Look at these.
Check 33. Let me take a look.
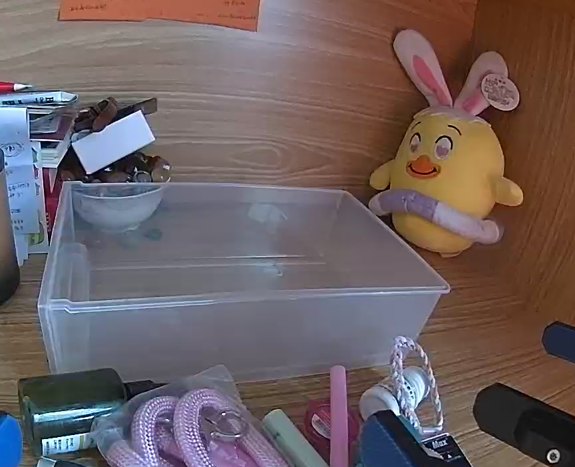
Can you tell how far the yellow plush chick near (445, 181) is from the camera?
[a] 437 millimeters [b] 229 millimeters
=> a
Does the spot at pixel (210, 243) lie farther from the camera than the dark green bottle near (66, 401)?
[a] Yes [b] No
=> a
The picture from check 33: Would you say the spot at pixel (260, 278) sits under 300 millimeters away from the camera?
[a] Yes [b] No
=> b
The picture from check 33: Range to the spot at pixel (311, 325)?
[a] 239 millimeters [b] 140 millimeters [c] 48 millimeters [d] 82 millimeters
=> a
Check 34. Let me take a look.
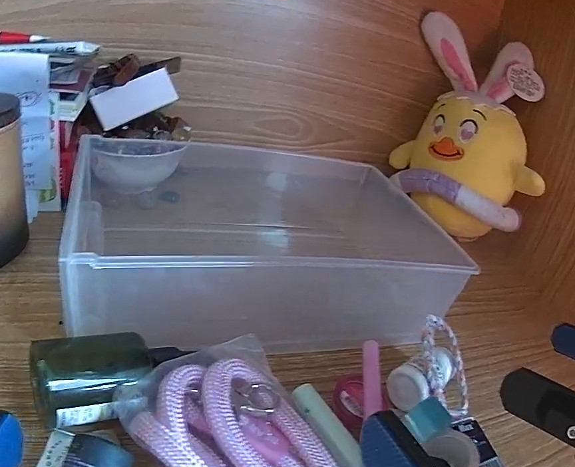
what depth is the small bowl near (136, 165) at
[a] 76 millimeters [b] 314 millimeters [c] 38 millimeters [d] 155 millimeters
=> b
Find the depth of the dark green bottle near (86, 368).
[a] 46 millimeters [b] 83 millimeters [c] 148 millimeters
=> c
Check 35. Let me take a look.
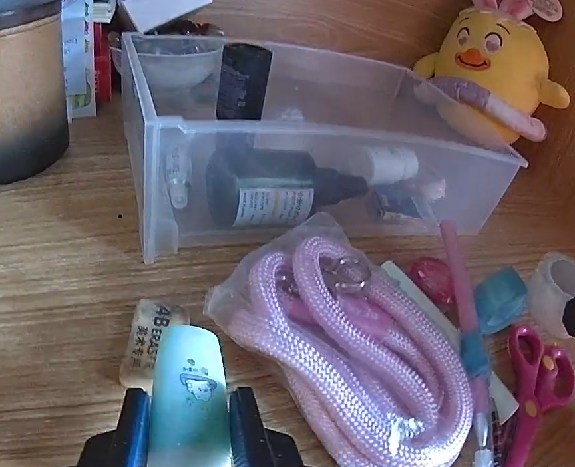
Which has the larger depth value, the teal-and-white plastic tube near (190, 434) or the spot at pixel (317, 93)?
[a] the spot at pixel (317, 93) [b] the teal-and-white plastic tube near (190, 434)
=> a
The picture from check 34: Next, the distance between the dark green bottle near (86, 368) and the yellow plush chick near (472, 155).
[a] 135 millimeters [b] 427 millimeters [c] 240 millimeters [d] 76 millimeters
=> b
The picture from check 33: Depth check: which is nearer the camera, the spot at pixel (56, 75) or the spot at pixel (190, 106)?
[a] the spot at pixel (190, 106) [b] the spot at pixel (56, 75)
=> b
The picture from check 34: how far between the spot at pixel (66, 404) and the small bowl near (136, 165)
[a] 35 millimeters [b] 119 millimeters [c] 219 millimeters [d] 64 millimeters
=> c
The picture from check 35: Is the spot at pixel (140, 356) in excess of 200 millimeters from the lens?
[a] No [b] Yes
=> a
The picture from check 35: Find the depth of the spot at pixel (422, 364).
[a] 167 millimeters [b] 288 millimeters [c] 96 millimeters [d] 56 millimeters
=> a
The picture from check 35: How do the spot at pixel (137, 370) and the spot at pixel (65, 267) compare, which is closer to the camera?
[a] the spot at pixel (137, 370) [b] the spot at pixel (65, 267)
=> a
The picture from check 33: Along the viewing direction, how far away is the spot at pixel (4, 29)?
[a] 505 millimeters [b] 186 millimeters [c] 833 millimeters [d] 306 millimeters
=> d
